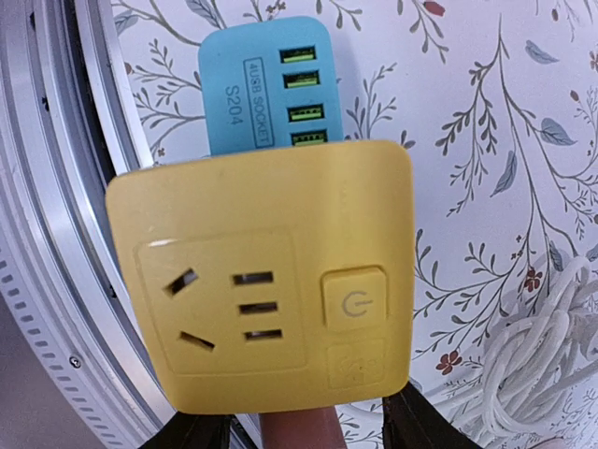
Operator: Does the end effector have to travel left to line up with the blue power strip? True or false?
Robot: true
Operator: What planar move lines the claw up with the yellow cube adapter, no forward motion?
Robot: 7 mm to the left; 59 mm up
Operator: How far forward along the gripper's axis does the blue power strip sit relative to the gripper's fingertips?
Robot: 52 mm
